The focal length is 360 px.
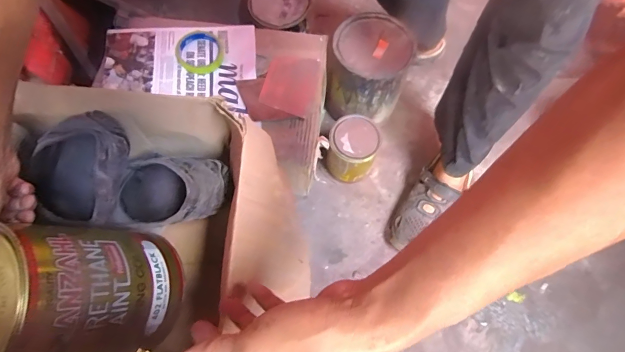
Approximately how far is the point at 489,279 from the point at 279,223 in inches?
12.09

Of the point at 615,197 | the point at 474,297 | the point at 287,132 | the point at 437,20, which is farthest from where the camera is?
the point at 437,20

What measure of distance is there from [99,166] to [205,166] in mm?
127

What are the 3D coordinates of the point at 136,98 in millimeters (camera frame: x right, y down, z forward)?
(-217, -96, 443)

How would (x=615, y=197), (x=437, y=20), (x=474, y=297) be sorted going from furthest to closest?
(x=437, y=20)
(x=474, y=297)
(x=615, y=197)

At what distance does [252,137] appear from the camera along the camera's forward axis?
443 millimetres

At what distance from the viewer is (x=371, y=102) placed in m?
0.744

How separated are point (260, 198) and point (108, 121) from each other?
0.211 m

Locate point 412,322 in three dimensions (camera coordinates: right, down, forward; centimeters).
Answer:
(5.5, 7.9, 19.6)

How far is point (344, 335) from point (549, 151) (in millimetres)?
150

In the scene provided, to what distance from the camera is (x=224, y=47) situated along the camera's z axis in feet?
2.361

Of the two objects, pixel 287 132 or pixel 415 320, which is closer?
pixel 415 320

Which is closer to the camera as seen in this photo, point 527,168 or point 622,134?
point 622,134

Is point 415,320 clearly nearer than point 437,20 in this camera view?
Yes

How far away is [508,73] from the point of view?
0.499 meters

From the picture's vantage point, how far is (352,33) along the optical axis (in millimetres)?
720

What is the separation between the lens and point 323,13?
1.089m

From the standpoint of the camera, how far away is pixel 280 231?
46.3 cm

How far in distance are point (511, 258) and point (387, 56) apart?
23.29 inches

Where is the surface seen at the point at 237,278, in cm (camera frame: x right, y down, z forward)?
(-7.9, 10.7, 38.0)

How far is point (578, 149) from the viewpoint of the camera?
0.179 metres

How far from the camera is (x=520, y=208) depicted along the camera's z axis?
0.184 metres

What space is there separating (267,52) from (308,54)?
81 millimetres
